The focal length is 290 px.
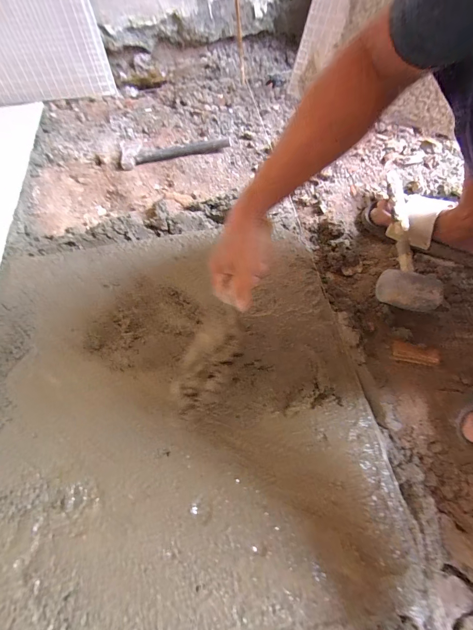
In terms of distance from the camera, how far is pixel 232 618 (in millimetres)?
327

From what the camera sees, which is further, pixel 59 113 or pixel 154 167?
pixel 59 113

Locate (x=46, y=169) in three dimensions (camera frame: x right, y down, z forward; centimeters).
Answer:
(-49.4, -37.7, 76.6)

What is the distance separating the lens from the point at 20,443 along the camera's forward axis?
0.425m

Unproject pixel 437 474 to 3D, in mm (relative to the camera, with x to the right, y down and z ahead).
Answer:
(272, 217, 400)

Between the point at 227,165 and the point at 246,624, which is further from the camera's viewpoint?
the point at 227,165

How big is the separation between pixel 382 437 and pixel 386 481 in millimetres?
54

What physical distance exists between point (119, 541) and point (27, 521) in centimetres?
12.6

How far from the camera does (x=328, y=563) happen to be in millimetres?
344

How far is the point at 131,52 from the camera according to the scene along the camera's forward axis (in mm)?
923

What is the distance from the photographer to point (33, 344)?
0.500 meters

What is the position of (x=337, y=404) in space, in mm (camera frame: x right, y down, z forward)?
(145, 128, 424)

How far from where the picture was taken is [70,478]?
0.402 metres

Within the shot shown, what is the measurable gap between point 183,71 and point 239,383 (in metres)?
1.038

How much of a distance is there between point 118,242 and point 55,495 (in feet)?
1.432

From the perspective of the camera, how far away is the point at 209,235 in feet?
1.941

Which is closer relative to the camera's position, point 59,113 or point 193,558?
point 193,558

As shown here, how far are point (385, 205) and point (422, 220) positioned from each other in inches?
3.46

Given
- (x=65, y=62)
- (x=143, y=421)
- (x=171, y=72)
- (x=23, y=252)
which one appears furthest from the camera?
(x=171, y=72)

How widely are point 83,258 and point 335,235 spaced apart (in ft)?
1.665

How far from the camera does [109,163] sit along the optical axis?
2.479 feet

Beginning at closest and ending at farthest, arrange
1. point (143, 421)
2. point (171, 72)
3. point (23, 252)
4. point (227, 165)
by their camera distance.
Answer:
point (143, 421), point (23, 252), point (227, 165), point (171, 72)

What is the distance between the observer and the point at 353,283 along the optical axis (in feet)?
1.806
